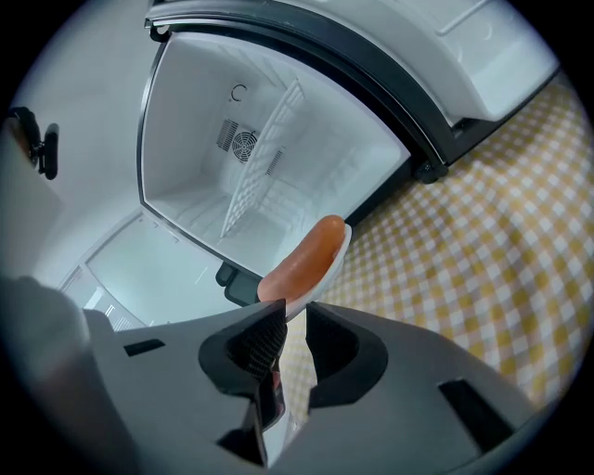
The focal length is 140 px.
Measured in 3D, the distance from the point at (313,129) to the point at (245,252) is 35.5 cm.
From the viewpoint of this photo, the point at (227,223) is 30.5 cm away.
The point at (386,214) lies at roughly 19.8 cm from the camera.
The point at (189,163) has a depth from the camera of 33.2 cm.
